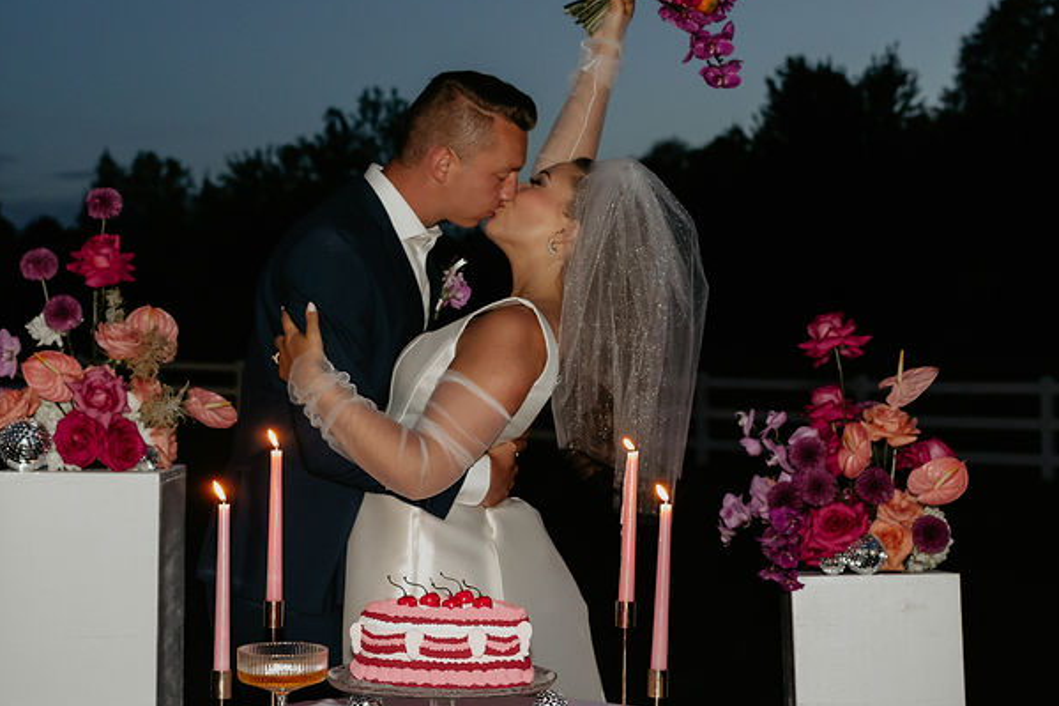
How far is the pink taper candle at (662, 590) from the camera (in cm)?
339.6
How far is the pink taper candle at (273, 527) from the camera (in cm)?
347.1
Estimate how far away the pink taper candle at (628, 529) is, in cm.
342.8
